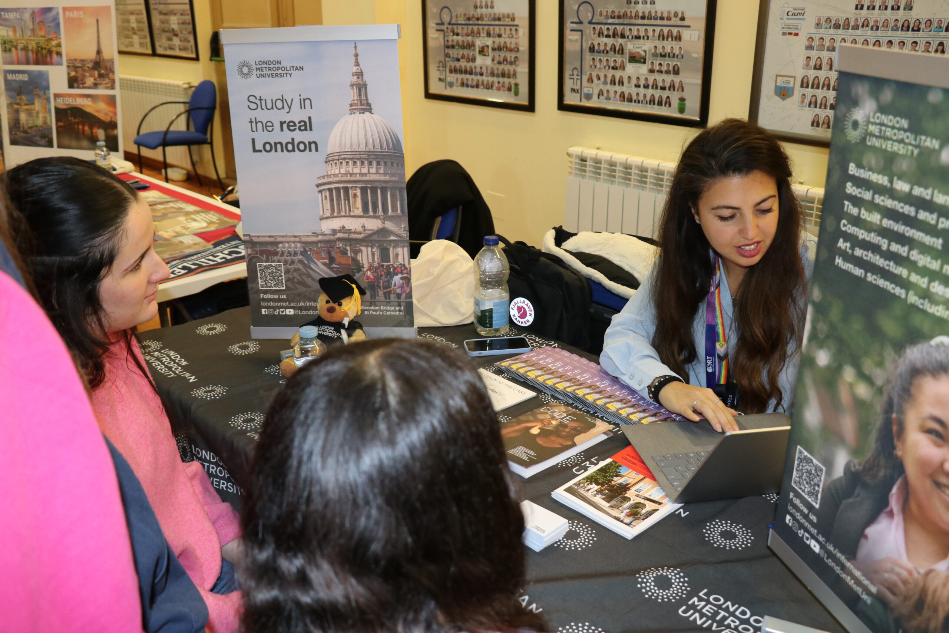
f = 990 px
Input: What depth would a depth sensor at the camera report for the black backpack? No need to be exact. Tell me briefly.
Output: Estimated at 2.4 meters.
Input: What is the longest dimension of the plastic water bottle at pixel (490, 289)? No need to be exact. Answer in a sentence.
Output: It comes to about 0.2 meters.
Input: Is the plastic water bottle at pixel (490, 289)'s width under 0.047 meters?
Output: Nope.
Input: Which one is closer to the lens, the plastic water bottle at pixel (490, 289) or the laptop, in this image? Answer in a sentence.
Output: The laptop is nearer the lens.
